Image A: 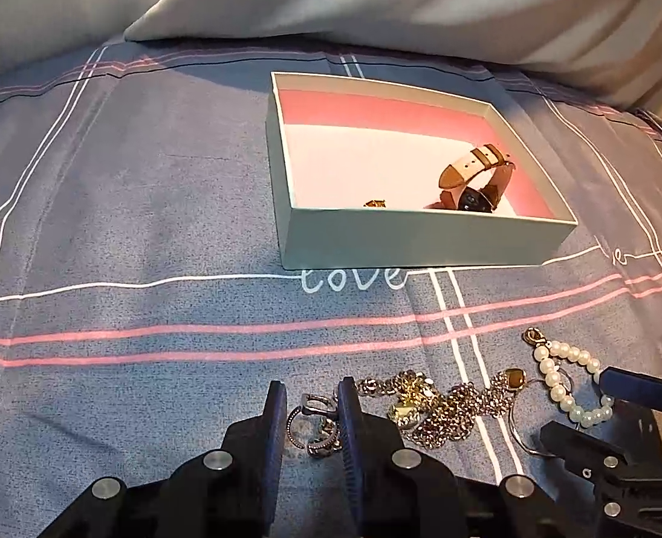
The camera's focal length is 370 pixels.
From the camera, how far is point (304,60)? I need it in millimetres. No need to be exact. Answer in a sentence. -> The camera is 374 mm from point (304,60).
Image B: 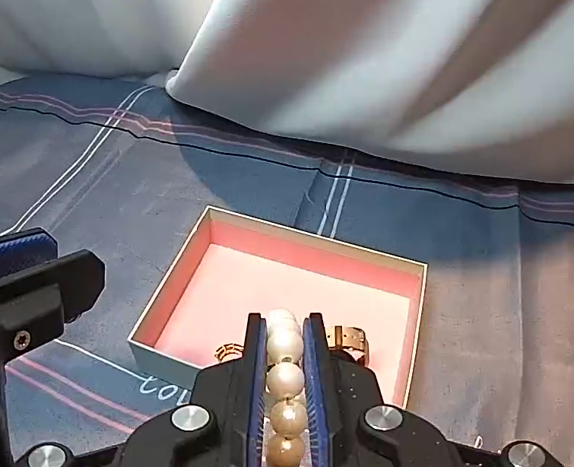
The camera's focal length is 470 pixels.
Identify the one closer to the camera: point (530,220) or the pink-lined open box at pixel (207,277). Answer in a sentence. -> That's the pink-lined open box at pixel (207,277).
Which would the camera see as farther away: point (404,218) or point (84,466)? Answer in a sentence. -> Point (404,218) sits farther back.
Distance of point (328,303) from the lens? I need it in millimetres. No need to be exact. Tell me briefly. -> Roughly 413 mm from the viewpoint.
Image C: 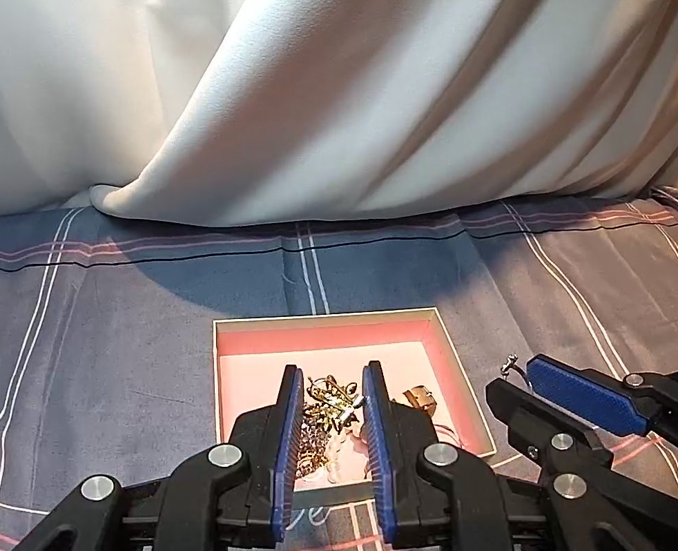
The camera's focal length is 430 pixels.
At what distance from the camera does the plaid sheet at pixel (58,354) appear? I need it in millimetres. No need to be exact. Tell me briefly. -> 346 mm.
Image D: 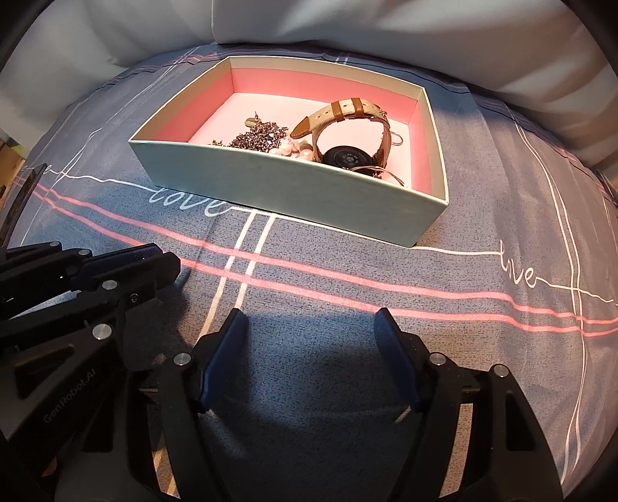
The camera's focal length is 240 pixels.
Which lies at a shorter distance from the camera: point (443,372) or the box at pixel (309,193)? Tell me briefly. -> Going with point (443,372).
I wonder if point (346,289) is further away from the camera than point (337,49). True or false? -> false
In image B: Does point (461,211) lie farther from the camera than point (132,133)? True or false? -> false
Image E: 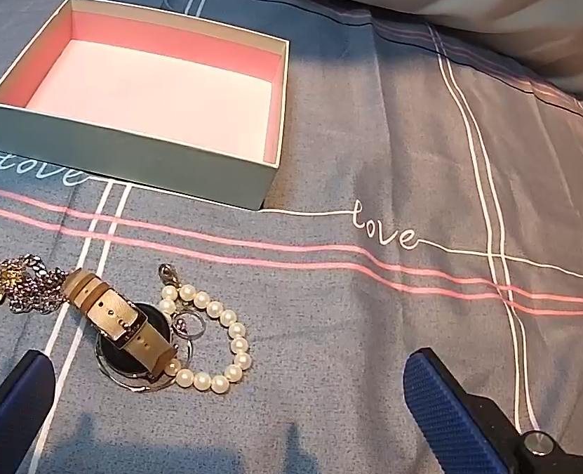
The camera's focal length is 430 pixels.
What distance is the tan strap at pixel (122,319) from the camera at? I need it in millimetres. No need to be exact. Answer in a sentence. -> I'd say 175 mm.
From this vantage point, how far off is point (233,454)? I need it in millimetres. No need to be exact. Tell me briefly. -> Maybe 205 mm.
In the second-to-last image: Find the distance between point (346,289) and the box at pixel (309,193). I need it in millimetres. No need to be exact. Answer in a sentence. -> I'd say 56 mm.
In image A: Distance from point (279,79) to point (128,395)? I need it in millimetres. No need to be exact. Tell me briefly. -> approx 238 mm
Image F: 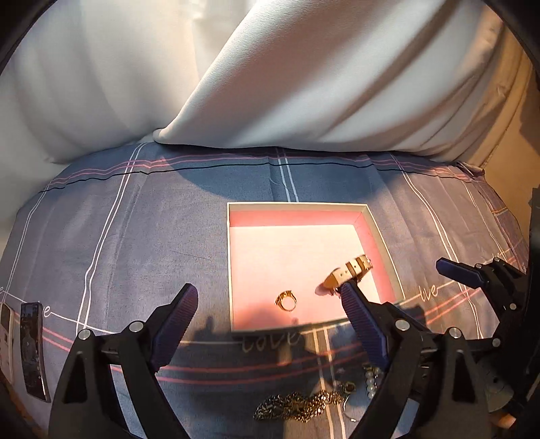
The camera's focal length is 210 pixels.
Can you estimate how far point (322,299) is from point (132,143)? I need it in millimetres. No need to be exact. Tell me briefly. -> Around 514 mm.
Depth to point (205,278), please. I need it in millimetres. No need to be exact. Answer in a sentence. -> It's 237 mm away.
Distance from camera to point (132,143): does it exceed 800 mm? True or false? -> false
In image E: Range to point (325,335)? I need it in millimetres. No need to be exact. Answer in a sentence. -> The camera is 254 mm from point (325,335).
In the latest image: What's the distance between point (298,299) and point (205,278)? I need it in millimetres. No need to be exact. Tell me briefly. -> Estimated: 115 mm.
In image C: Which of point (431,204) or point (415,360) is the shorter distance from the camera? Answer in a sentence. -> It looks like point (415,360) is nearer.
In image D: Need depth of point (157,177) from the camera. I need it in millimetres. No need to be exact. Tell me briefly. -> Around 146 mm.
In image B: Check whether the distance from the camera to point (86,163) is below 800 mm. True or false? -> true
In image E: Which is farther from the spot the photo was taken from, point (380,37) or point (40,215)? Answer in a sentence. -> Point (380,37) is further.
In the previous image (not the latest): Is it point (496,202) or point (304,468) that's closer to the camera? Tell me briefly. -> point (304,468)
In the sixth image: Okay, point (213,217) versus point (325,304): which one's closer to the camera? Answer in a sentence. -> That's point (325,304).
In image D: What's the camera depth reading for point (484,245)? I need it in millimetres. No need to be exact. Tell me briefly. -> 133 mm, roughly.
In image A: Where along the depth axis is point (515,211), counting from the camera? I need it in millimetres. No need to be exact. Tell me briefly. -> Looks like 287 mm.
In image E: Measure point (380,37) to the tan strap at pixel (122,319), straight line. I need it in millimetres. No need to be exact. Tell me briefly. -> Estimated: 453 mm.
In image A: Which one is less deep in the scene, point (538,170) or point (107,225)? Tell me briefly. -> point (107,225)
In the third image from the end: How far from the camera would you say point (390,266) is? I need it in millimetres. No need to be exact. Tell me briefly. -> Roughly 136 mm from the viewpoint.
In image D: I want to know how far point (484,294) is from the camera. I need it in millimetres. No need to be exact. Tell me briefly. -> 116 mm.
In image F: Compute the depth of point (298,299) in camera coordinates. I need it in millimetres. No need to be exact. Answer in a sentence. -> It's 238 mm away.
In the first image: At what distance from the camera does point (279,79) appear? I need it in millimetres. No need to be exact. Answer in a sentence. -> Point (279,79) sits about 257 mm away.
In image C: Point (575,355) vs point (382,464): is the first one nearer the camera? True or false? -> false
